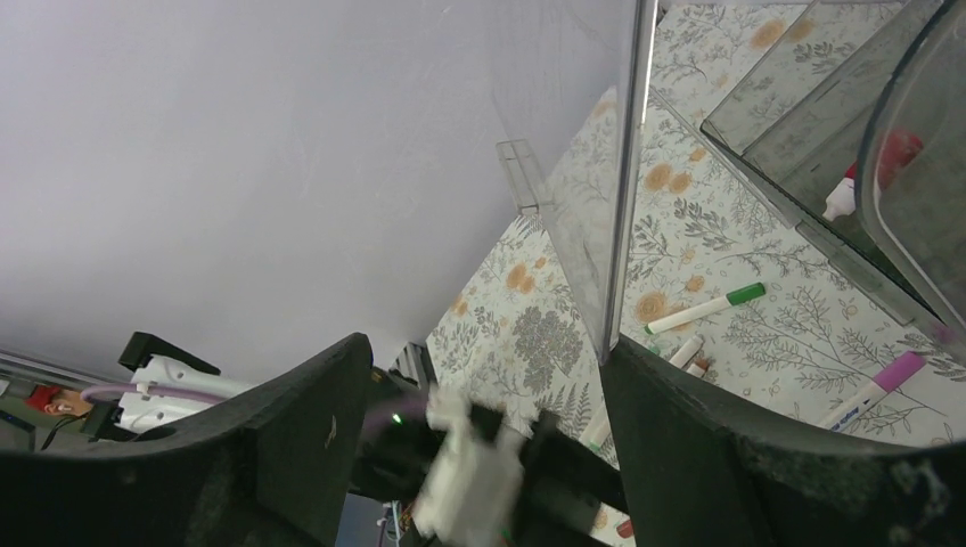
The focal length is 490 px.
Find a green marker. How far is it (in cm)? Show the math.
Pixel: (753, 291)
Edges: (646, 331), (764, 287)
Span in the image = sqrt((764 - 646)**2 + (331 - 287)**2) = 126 px
True span ~ 12.0 cm
Depth = focal length * true span / span in the image = 490 * 12.0 / 126 = 46.7 cm
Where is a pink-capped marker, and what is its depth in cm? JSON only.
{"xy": [907, 365], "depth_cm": 33.1}
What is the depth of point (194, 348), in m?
0.870
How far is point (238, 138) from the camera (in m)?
0.733
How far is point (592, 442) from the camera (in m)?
0.509
